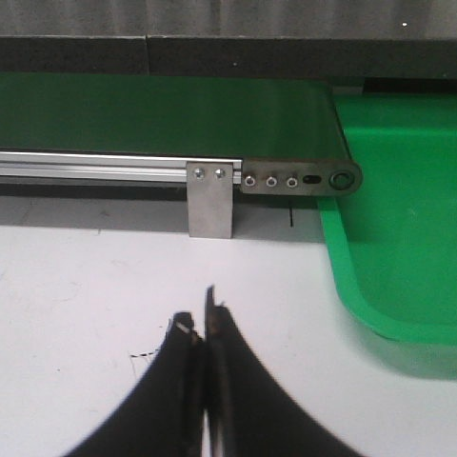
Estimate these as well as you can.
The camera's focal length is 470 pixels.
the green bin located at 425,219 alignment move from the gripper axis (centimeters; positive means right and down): 18, 6
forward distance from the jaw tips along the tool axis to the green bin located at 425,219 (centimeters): 26
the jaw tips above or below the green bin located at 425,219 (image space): below
